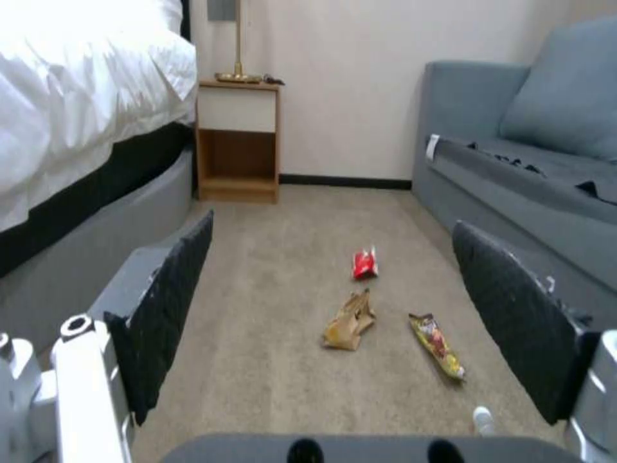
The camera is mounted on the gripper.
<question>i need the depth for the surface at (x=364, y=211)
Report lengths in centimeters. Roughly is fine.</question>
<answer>About 161 cm from the camera.</answer>
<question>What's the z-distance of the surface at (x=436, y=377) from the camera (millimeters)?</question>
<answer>It's roughly 733 mm from the lens.</answer>
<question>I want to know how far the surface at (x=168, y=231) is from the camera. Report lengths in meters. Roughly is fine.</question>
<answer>1.17 m.</answer>
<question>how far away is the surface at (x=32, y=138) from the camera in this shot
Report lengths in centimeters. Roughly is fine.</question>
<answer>Close to 54 cm.</answer>
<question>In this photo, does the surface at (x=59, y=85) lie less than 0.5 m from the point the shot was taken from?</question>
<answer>no</answer>
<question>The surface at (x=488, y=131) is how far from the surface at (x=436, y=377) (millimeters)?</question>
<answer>Close to 1350 mm.</answer>
